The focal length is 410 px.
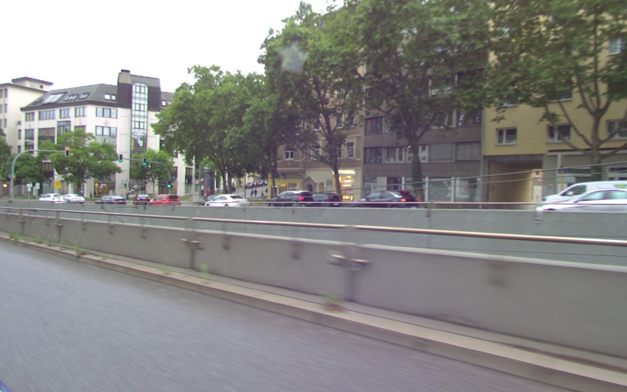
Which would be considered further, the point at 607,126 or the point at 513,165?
the point at 513,165

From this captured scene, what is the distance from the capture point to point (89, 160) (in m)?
71.2

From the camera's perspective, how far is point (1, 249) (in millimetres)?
11882

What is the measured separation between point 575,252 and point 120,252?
38.0 feet

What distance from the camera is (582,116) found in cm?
2880

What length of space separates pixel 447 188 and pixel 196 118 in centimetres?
2680

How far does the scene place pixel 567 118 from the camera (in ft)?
96.6

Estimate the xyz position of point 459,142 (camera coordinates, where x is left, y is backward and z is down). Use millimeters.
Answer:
(-12792, -35467, -4565)

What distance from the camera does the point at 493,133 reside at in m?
33.2

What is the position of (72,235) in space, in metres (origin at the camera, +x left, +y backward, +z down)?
(6.22, -10.81, 0.97)

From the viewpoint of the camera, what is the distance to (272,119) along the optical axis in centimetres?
3404

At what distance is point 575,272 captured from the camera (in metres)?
11.1

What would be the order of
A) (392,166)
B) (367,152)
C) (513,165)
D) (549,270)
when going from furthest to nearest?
(367,152) → (392,166) → (513,165) → (549,270)

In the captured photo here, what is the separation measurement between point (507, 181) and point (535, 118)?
7.65 metres

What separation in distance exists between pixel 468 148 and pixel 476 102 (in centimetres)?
1132

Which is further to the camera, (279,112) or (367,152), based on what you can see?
(367,152)

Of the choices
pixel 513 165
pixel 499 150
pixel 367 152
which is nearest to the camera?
pixel 499 150

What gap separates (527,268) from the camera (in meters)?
12.0

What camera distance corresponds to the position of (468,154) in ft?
115

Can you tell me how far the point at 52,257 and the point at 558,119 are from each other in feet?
95.0

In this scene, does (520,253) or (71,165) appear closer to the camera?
(520,253)

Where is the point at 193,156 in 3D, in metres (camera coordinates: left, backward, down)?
(15.23, -52.41, -4.91)

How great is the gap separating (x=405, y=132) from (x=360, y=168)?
1318 cm
